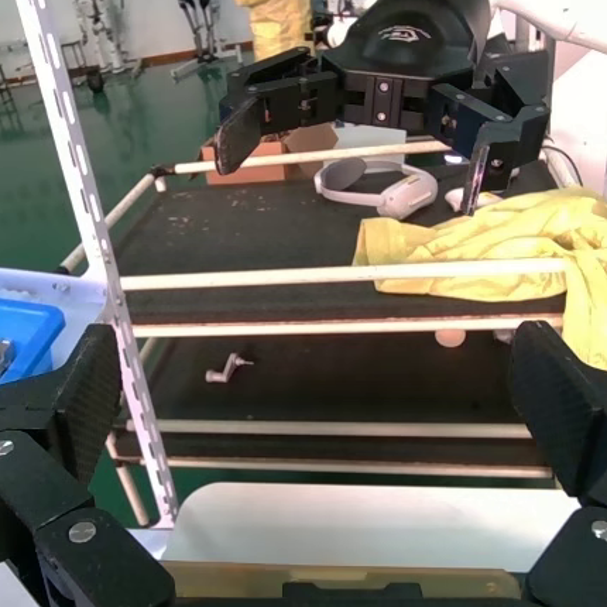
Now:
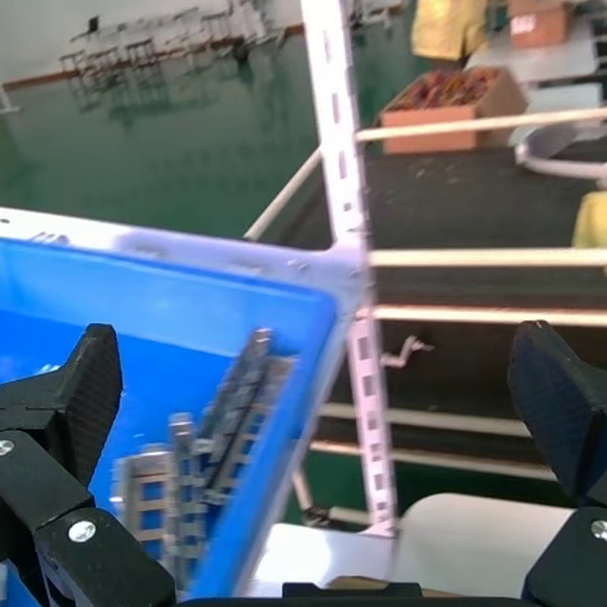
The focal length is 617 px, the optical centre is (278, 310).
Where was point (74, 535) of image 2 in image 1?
on the gripper
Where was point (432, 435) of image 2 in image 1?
[248, 441]
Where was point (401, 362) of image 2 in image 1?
[224, 377]
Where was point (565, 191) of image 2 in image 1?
[353, 217]
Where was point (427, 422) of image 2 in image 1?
[243, 430]
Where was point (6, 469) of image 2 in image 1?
on the gripper
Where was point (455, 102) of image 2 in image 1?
[266, 138]
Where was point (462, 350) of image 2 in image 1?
[279, 362]
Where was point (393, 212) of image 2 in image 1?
[206, 239]
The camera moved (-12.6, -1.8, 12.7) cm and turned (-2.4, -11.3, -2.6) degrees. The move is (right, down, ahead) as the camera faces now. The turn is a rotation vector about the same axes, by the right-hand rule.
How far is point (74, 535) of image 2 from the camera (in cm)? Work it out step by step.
Same point in image 1: it moves with the camera, so can't triangulate
Depth ≈ 8.5 cm
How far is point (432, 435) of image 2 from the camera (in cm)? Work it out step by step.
Same point in image 1: (248, 441)
Lens distortion: small
Without the rotation = (248, 441) rotated by (2.4, 11.3, 2.6) degrees = (365, 416)
Shift in x = 365 - 432 = -67 px
Pixels from centre = 365 - 278 = 87 px
Depth = (focal length * move right - pixels from centre * move ahead) / shift = (617 * (-12.6) - 87 * 12.7) / (-67) = (-7774.2 - 1104.9) / (-67) = -8879.1 / (-67) = 132.5 cm
